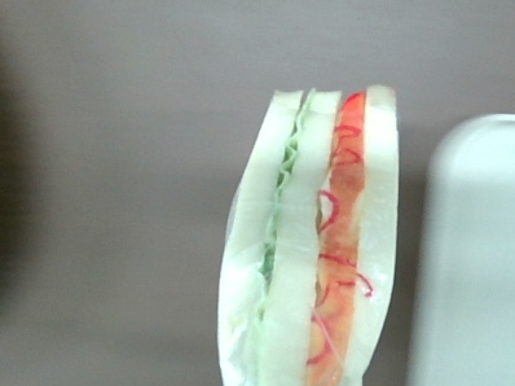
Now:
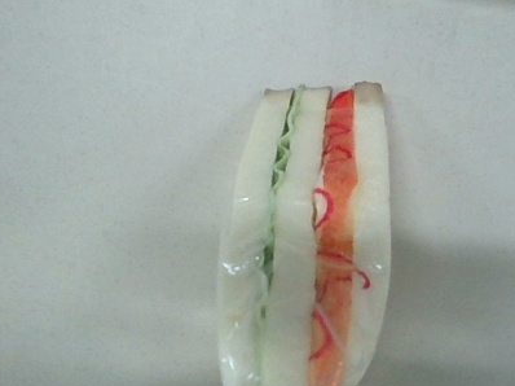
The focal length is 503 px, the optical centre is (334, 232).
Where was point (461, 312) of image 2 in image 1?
out of view
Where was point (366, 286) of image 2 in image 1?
moved
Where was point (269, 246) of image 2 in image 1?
moved
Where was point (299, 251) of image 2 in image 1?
moved
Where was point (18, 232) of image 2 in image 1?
out of view
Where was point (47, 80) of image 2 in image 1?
out of view
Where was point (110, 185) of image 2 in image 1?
out of view
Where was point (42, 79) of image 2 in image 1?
out of view
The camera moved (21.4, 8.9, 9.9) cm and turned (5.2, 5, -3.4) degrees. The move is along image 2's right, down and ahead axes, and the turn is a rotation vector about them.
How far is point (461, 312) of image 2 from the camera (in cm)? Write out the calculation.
Match in image 1: out of view, so can't triangulate
Depth by eye: about 21.5 cm
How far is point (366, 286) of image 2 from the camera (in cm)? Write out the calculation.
Match in image 1: it moved, so can't triangulate
Depth by eye: about 13.6 cm
